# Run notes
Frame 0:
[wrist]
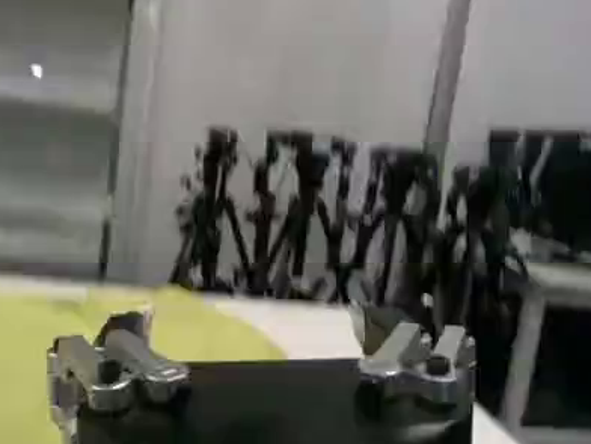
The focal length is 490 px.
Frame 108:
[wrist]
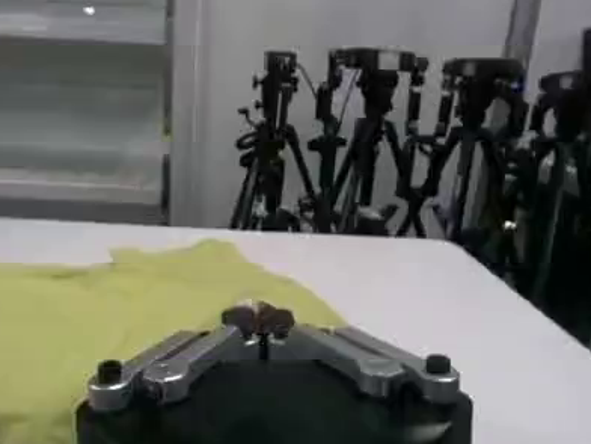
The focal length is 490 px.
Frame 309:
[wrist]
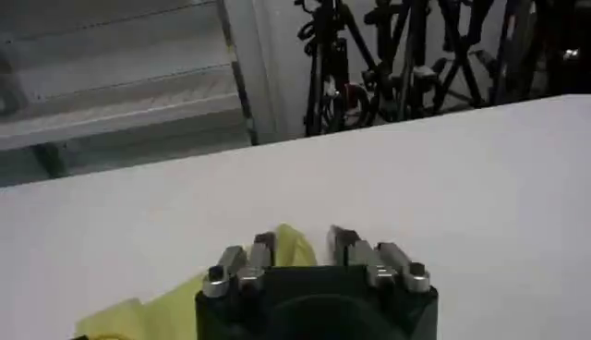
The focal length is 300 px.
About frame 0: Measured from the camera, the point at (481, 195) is 1.5 metres away.
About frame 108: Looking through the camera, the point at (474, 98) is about 1.3 metres away.
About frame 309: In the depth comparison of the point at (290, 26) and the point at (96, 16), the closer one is the point at (96, 16).
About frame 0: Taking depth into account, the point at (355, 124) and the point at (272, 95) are 0.3 metres apart.
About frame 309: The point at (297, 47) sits 1.2 metres from the camera.
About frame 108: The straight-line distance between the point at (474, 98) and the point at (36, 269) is 1.2 metres.
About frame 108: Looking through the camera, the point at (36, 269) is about 0.5 metres away.
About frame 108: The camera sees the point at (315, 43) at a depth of 1.6 metres.
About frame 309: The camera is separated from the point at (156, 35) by 1.0 metres.
